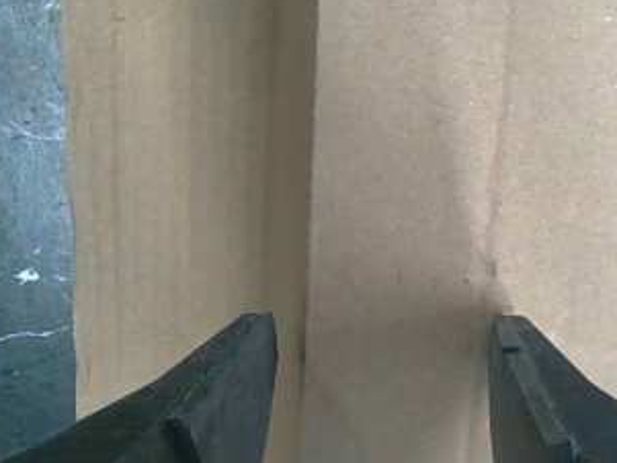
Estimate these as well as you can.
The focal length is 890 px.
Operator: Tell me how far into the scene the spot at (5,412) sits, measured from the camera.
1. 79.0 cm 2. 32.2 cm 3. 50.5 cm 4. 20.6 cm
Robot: 4. 20.6 cm
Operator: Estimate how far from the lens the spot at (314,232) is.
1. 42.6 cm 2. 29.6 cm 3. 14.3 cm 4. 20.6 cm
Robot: 3. 14.3 cm
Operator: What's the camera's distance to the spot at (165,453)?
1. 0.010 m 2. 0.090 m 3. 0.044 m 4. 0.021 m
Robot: 2. 0.090 m
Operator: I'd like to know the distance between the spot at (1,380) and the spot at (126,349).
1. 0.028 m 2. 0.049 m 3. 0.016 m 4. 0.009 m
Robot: 1. 0.028 m
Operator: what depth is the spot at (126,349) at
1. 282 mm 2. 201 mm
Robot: 2. 201 mm
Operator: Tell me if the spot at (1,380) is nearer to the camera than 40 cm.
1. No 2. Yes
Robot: 2. Yes
